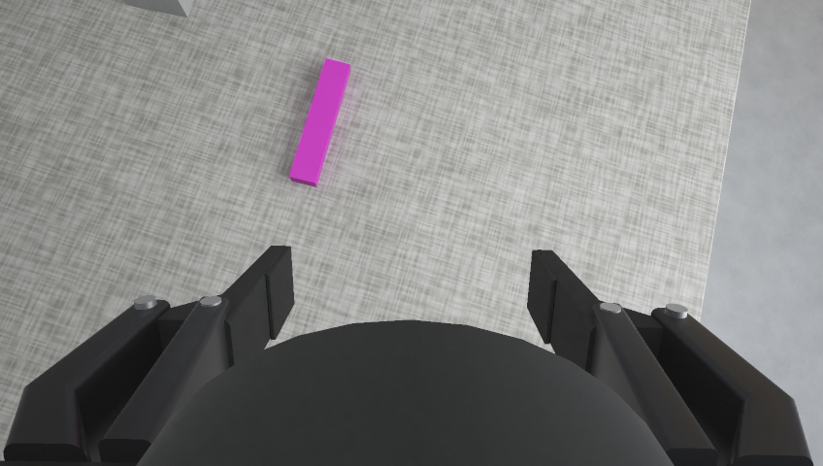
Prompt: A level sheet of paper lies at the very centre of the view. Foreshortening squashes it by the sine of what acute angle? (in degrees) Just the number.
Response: 76

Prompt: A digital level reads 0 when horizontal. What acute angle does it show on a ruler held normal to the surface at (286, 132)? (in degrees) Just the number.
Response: 90

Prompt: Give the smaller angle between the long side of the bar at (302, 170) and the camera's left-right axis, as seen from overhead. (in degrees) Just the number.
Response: 77

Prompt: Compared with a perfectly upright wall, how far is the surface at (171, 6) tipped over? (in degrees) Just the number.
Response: 0

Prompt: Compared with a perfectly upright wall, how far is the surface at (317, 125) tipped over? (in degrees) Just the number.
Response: 90

